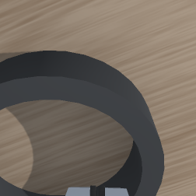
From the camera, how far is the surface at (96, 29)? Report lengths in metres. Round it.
0.12 m
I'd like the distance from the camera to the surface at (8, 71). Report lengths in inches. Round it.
4 in
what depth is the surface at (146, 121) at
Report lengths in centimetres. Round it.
12 cm
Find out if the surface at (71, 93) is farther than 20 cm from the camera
Nope
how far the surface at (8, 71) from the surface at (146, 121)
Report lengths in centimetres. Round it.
6 cm
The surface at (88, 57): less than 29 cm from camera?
Yep
